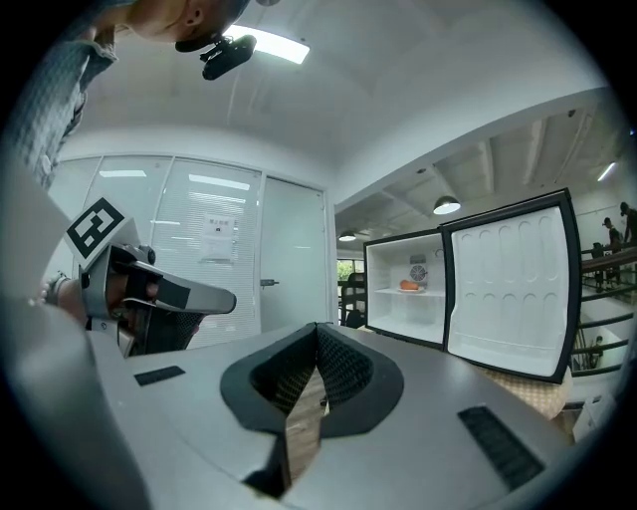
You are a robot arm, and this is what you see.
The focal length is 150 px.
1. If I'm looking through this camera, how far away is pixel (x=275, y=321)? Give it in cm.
157.7
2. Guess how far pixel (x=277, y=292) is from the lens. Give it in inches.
64.8
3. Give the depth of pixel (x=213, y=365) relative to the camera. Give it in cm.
5.4
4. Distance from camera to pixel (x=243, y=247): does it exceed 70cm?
yes
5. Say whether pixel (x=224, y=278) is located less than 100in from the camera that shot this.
yes
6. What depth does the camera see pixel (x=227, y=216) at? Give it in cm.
144.4
